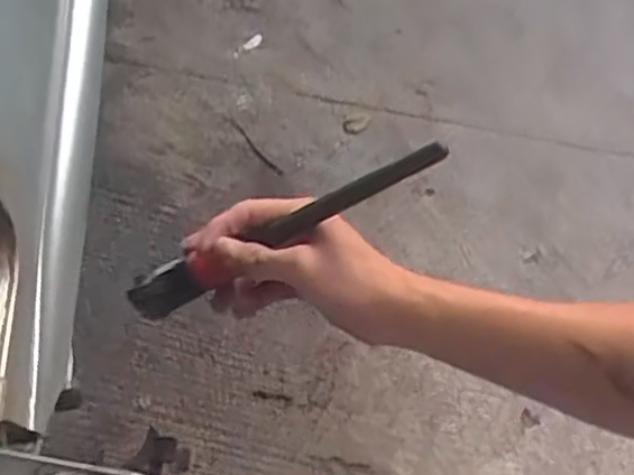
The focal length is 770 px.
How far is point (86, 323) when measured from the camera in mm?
1218

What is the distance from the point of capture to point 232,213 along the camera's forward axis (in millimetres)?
490

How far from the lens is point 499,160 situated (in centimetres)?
153.1

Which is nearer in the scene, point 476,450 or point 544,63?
point 476,450

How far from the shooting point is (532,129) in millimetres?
1580

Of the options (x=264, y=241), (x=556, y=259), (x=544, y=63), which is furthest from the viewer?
(x=544, y=63)

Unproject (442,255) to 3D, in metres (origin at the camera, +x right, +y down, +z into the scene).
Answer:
(0.238, 0.035, 1.471)

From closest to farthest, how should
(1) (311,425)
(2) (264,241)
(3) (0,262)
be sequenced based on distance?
(2) (264,241), (3) (0,262), (1) (311,425)

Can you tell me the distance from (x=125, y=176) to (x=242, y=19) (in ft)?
1.64

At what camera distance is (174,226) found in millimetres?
1368

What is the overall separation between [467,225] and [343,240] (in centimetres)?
104.6

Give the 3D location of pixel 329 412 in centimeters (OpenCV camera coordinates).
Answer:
(2.0, 28.3, 124.2)

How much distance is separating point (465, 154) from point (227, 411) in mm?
673

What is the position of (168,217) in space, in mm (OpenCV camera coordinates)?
(-269, -36, 1379)

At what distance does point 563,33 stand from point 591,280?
54.8cm

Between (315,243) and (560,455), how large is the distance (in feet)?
3.04

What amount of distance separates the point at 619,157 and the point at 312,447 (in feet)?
2.94

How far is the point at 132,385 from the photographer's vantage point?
1.22 meters

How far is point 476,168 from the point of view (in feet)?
4.94

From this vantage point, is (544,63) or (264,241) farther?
(544,63)

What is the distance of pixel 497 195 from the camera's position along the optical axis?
4.974ft

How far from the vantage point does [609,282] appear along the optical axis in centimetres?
143.7

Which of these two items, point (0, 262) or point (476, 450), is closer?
point (0, 262)
